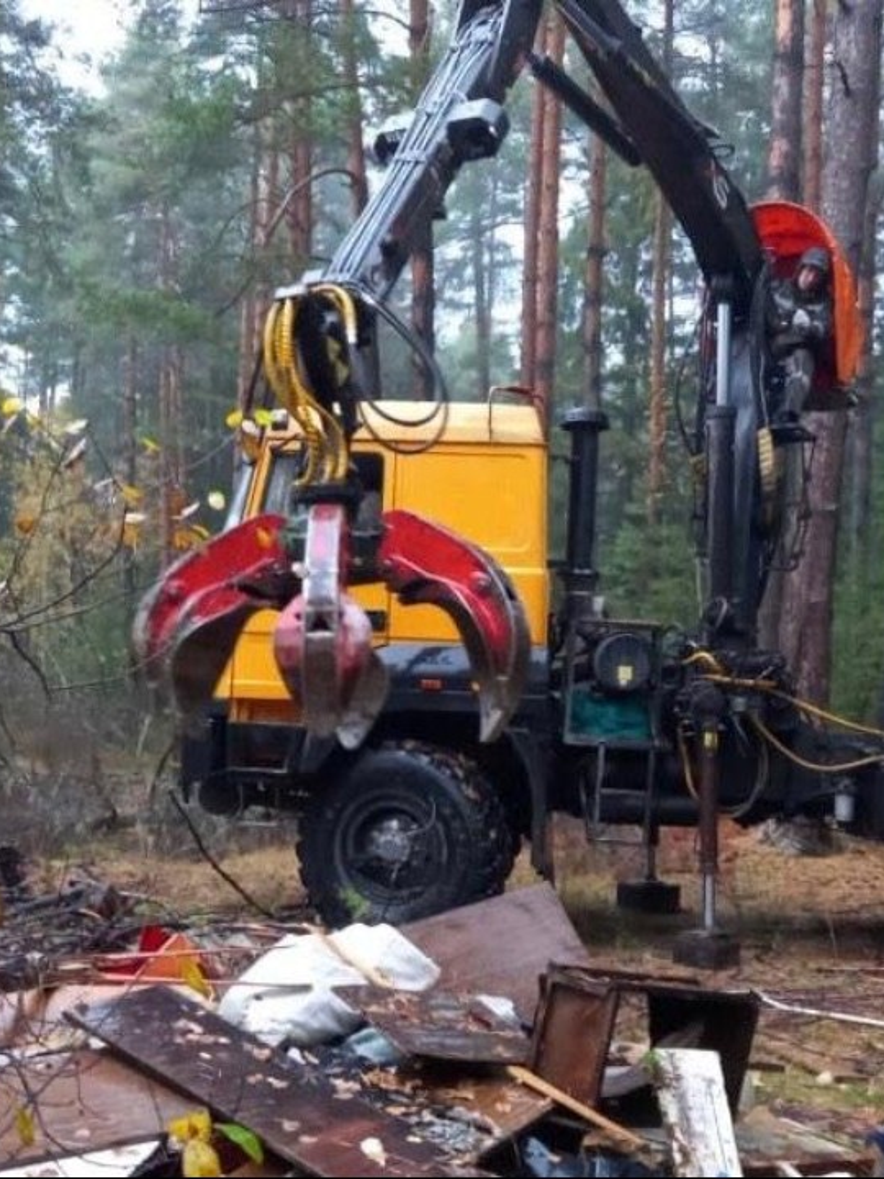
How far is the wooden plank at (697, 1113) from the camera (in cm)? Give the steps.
Edge pixels: (681, 1048), (711, 1178)
True span ≈ 40.6 cm
Span in the image = √((711 − 681)² + (1178 − 1048)²) = 133 px
Focal length ≈ 1920 px
Depth = focal length × true span / span in the image = 1920 × 40.6 / 133 = 586.1 cm
